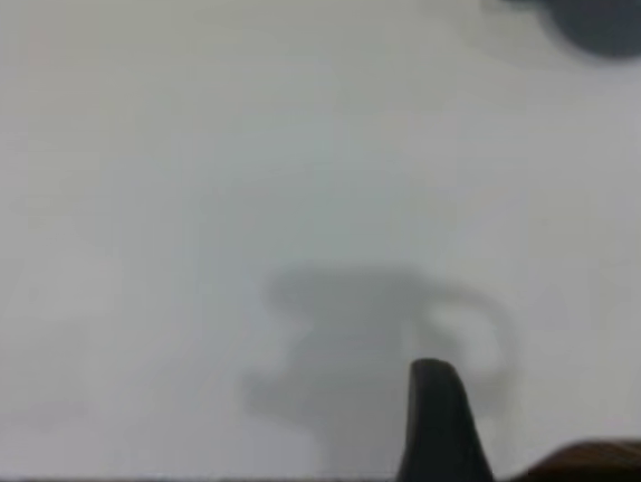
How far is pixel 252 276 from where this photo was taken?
17.51 inches

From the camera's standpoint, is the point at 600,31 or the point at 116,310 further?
the point at 116,310

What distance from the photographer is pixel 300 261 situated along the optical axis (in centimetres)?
44.2

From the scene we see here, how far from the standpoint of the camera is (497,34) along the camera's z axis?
0.441 meters

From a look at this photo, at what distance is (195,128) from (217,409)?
7.30 inches

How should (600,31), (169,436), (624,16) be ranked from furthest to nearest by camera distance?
(169,436), (600,31), (624,16)

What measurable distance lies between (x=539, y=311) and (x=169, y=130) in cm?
26.6

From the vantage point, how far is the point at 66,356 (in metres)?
0.453

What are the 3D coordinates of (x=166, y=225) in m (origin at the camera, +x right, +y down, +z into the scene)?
(-0.102, -0.010, 0.454)

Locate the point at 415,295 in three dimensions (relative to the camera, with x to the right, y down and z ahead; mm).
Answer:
(60, 35, 432)

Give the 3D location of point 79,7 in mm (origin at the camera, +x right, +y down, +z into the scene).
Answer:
(-164, -160, 474)

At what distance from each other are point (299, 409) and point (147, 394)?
0.100 meters

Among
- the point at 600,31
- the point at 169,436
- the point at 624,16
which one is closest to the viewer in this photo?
the point at 624,16

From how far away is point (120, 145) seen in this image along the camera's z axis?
1.516 feet

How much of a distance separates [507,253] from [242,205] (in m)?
0.172

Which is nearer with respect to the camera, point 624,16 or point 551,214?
point 624,16

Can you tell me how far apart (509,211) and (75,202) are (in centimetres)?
28.5

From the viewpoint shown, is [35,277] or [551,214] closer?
[551,214]

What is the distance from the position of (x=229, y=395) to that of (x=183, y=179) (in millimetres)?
145

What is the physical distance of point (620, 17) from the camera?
0.381 m

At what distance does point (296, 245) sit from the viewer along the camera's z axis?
1.455ft

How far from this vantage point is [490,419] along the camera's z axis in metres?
0.422

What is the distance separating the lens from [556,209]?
1.403 feet
